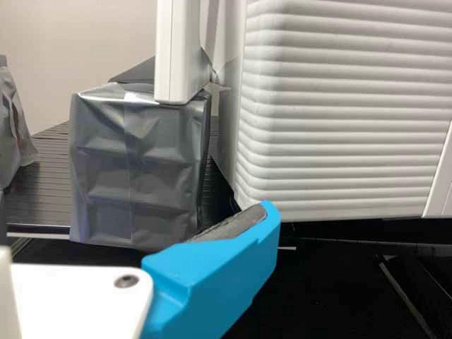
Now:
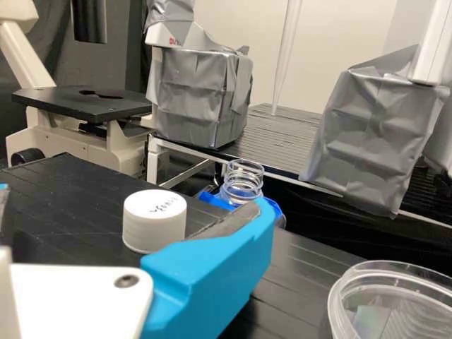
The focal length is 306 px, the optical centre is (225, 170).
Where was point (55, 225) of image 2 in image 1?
out of view
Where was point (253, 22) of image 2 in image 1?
[47, 17]
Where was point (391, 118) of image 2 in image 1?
[150, 149]
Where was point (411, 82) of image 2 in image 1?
[157, 103]
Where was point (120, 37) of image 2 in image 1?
out of view
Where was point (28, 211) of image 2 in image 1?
out of view
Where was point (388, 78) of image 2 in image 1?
[129, 99]
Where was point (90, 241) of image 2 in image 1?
out of view
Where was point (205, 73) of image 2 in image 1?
out of view
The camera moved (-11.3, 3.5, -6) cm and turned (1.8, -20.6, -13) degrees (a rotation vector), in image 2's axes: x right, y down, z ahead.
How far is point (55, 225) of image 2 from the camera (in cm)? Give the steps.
In image 1: out of view, so can't triangulate
Depth by eye ≈ 19.9 cm
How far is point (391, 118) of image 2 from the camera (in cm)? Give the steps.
In image 1: (150, 149)
Lens distortion: small
Without the rotation = (150, 149) rotated by (-1.8, 20.6, 13) degrees = (266, 155)
Disparity in x = 266 - 391 = -125 px
Pixels from centre = 266 - 225 = 41 px
Depth = (focal length · move right - pixels from centre · move ahead) / disparity = (306 · (-11.3) - 41 · (-6)) / (-125) = (-3457.8 - (-246)) / (-125) = -3211.8 / (-125) = 25.7 cm
